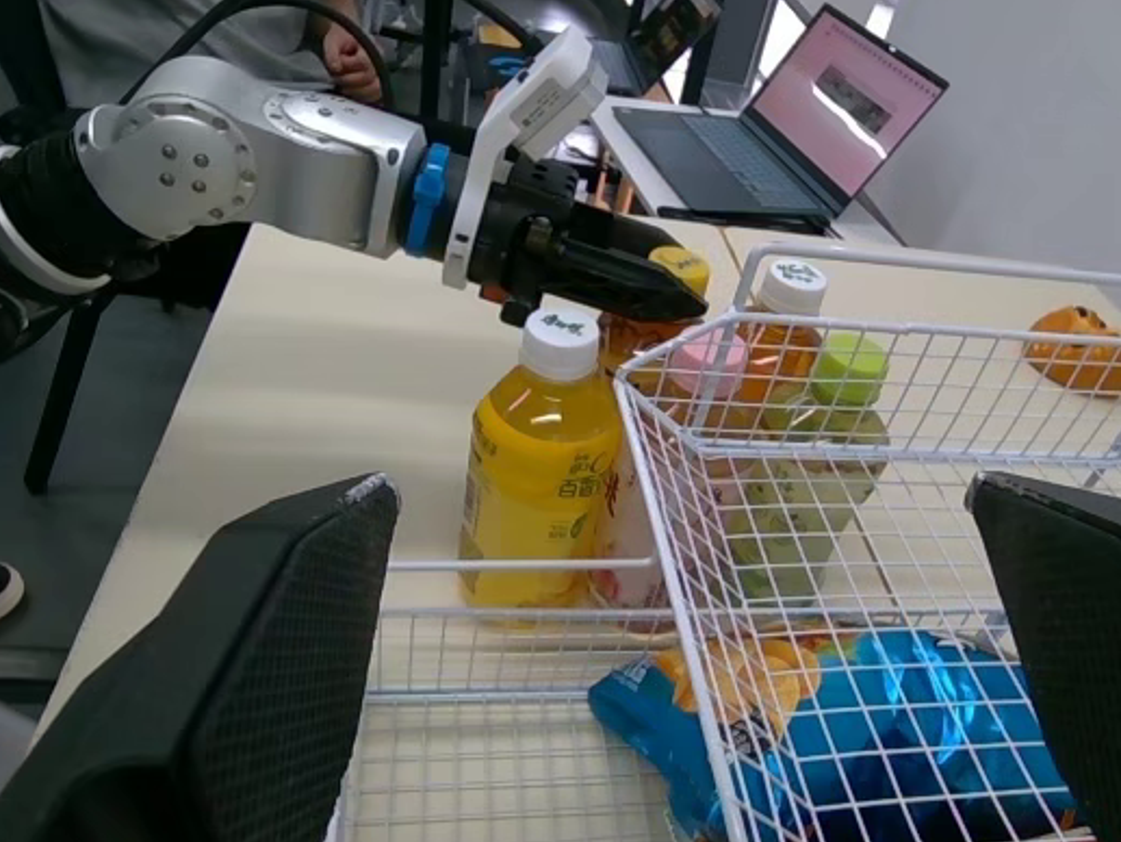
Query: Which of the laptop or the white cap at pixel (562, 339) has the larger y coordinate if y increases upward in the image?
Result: The laptop
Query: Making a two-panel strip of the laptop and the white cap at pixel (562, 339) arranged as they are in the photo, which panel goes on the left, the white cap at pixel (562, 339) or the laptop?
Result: The white cap
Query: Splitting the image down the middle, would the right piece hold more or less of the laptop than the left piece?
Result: More
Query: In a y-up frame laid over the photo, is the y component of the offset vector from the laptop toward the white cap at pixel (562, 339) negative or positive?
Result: Negative
